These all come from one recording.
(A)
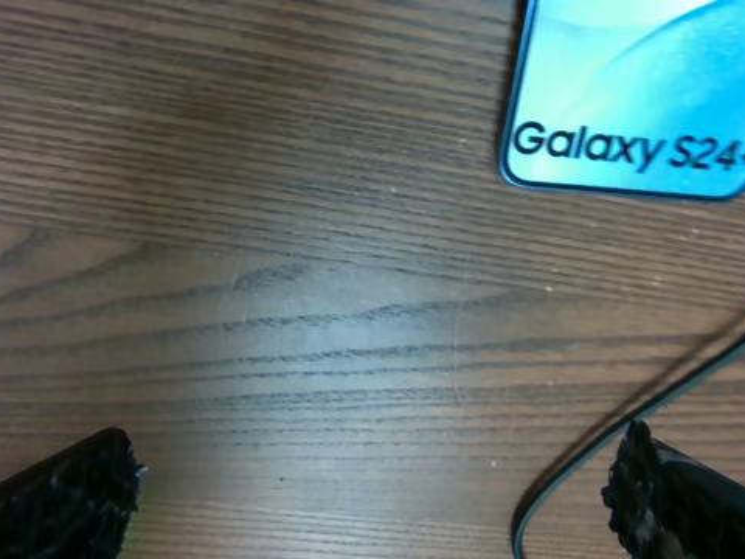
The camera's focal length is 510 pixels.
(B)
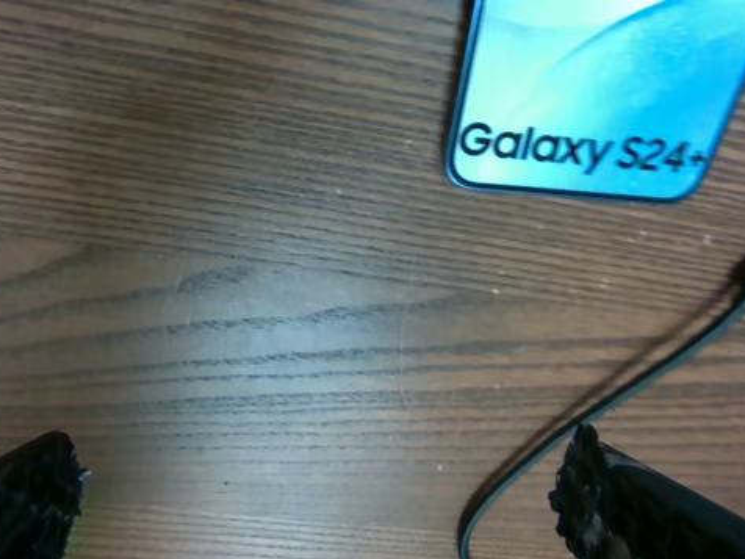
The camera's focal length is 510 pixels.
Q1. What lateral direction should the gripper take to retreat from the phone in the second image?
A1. left

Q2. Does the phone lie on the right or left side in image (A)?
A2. right

